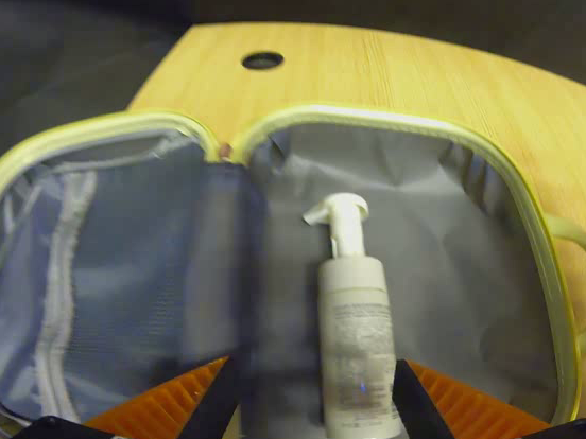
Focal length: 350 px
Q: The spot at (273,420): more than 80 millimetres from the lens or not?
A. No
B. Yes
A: B
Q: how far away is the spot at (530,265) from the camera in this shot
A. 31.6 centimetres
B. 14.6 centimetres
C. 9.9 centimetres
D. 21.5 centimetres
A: D
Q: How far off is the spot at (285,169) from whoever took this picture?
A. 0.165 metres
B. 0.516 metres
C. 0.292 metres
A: C
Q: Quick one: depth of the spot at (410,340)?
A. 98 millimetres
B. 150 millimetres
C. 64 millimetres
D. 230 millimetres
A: D
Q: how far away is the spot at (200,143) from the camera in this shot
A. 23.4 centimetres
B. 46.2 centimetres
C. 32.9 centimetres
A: A
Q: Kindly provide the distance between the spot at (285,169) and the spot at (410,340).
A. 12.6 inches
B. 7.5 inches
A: B
